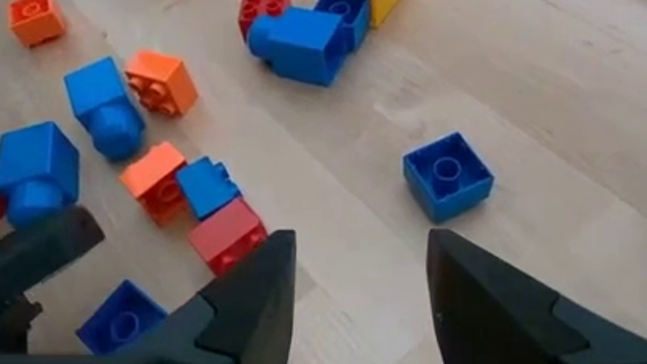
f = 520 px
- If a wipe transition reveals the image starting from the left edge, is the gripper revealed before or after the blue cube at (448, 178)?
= before
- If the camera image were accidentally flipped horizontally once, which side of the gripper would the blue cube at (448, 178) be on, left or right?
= left
